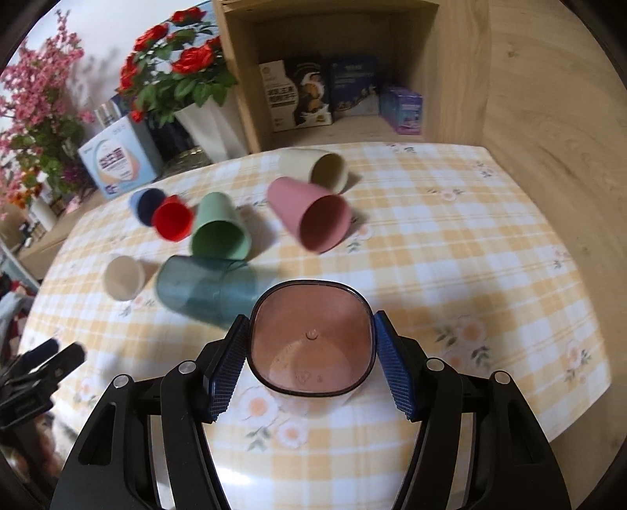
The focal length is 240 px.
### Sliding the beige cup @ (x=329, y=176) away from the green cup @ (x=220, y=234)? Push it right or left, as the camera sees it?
right

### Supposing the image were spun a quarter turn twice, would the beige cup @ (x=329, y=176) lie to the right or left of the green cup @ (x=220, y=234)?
left

